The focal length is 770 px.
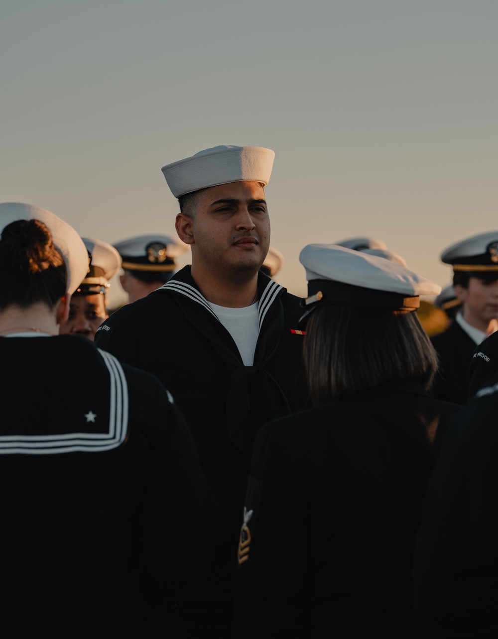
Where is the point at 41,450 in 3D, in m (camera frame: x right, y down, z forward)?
(-0.53, 0.33, 1.96)

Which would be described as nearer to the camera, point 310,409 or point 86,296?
point 310,409

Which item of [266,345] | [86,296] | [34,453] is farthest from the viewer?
[86,296]

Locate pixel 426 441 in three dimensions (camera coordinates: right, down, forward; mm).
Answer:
(478, 327, 2068)

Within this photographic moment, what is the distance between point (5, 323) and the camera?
81.4 inches

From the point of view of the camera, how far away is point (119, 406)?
206 centimetres

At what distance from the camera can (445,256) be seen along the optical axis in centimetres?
586

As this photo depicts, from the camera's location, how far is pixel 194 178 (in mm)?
3557

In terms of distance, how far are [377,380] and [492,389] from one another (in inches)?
21.3

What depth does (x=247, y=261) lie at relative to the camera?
3439 mm

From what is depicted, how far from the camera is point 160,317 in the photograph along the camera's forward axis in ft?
11.2

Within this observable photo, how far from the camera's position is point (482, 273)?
220 inches

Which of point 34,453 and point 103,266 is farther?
point 103,266

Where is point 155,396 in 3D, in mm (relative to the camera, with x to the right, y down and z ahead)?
(-262, 215, 2145)

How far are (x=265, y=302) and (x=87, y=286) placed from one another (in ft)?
6.14

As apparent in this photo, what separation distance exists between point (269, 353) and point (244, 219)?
2.03 ft

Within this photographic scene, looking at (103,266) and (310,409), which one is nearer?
(310,409)

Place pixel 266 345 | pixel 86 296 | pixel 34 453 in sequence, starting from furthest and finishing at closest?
pixel 86 296, pixel 266 345, pixel 34 453

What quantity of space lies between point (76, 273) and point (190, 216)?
1.46 m

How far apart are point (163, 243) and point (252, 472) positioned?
4.42 metres

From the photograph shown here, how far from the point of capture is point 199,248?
11.7 feet

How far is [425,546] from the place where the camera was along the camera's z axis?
1603 millimetres

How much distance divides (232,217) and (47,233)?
145 centimetres
